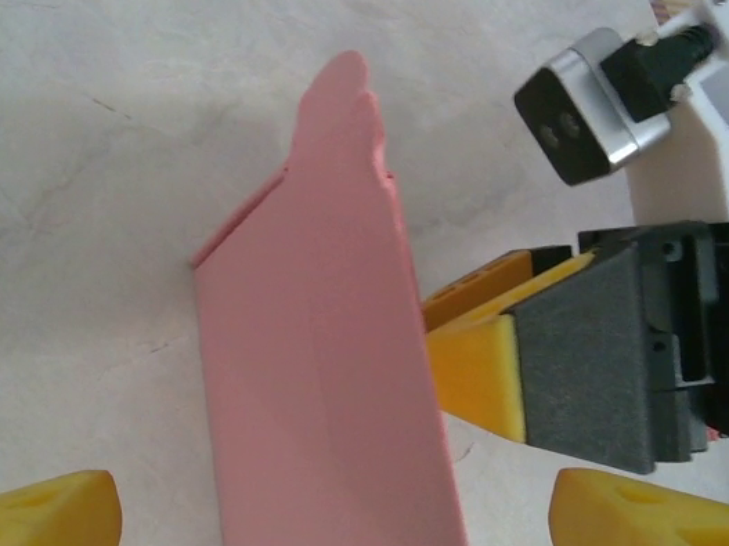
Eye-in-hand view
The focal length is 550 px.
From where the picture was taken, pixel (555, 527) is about 9.3cm away.
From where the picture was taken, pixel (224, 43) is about 29.2cm away.
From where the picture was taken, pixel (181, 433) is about 22.1cm away.
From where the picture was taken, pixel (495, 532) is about 29.5cm away.
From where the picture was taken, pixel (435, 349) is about 15.6cm away.
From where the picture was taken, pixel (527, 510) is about 31.2cm away.
